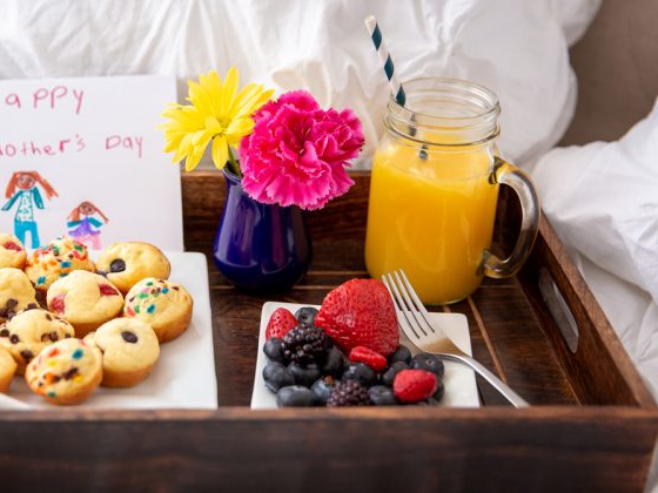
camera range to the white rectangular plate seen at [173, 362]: 758 millimeters
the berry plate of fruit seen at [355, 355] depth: 748 millimeters
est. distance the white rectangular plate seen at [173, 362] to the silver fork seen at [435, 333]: 153 millimeters
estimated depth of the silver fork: 787 millimeters
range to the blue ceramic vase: 828 millimeters
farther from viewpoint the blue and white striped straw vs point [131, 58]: point [131, 58]
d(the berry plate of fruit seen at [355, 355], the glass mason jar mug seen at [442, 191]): 124 millimeters
